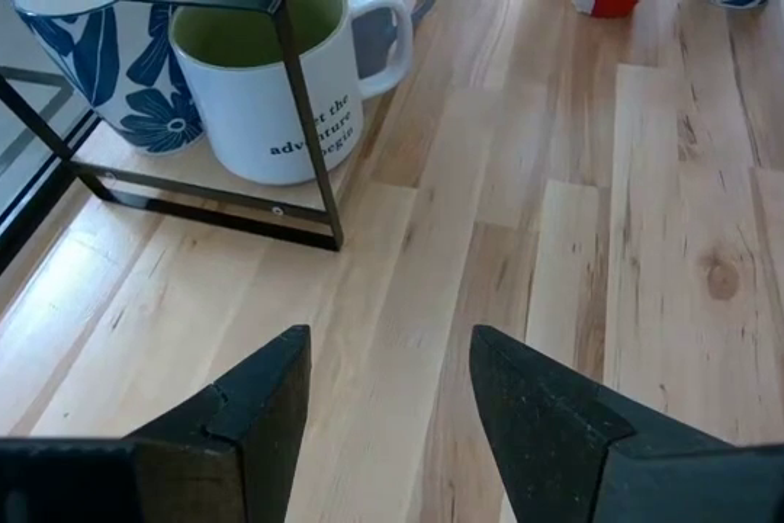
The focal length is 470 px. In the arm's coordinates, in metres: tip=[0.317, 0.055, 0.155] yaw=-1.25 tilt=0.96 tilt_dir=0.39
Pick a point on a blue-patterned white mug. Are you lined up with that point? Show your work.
Blue-patterned white mug: at (105, 41)
Spot straight below the gripper: (407, 482)
Offset right in the picture: about -0.139 m
Offset up in the picture: about 0.183 m
Picture right, in the arm's axes = (cos(yaw), sin(yaw)) = (cos(-1.25), sin(-1.25)) = (0.315, -0.949)
Picture up, in the arm's axes = (-sin(yaw), cos(yaw)) = (0.949, 0.315)
Move = offset right * picture right + offset up * picture up = -0.139 * (0.315, -0.949) + 0.183 * (0.949, 0.315) = (0.130, 0.190) m
Goal = tip + move = (0.317, 0.055) + (0.130, 0.190) = (0.447, 0.245) m
Distance to move = sqrt(0.130^2 + 0.190^2) = 0.230 m
Lined up (within 0.02 m)? 0.230 >= 0.02, so no
